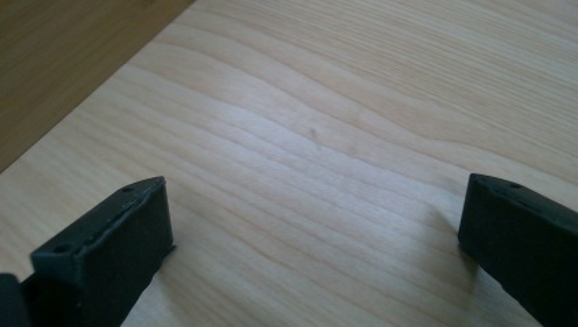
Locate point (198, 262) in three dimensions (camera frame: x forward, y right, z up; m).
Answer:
(0.092, -0.028, -0.031)

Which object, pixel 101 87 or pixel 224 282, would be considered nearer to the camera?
pixel 224 282

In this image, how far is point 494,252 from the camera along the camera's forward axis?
0.235ft

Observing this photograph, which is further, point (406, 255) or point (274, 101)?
point (274, 101)

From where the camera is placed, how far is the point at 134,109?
0.390ft

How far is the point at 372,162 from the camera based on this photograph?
0.354 ft

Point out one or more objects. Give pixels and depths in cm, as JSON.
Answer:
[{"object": "darker wooden box wall", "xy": [60, 61], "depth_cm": 10.7}, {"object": "pale wooden desk", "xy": [327, 123], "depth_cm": 11.6}]

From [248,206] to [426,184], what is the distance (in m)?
0.06

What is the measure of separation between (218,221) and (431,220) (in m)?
0.07

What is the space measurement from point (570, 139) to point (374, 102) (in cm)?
7.5

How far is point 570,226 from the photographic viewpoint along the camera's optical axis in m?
0.06

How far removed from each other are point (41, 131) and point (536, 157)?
7.31 inches

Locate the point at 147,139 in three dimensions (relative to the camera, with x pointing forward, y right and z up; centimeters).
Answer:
(11.2, -5.4, 0.9)

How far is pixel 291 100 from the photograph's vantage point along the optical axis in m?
0.12

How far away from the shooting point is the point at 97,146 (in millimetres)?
111

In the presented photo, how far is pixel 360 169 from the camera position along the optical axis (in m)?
0.11

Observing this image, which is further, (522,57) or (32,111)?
(522,57)

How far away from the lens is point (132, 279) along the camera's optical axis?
6.5 cm
